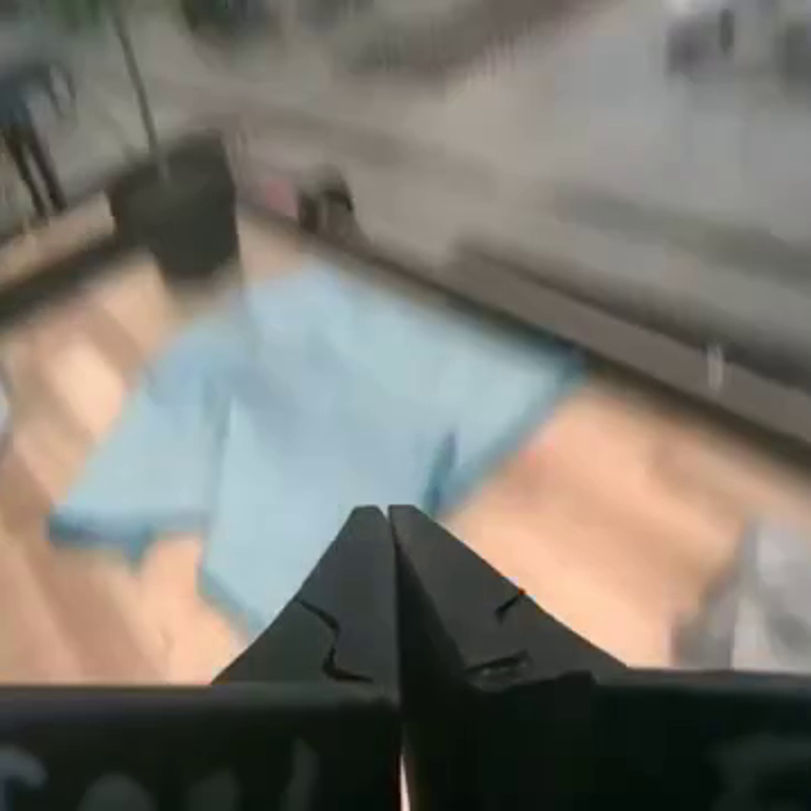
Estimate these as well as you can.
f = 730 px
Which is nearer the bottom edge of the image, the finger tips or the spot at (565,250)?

The finger tips

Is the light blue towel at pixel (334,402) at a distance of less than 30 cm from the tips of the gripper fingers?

No

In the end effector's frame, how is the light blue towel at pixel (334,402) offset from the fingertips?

Right by 1.0 cm, then down by 12.0 cm, then forward by 39.1 cm

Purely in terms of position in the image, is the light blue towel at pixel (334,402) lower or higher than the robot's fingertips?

Higher

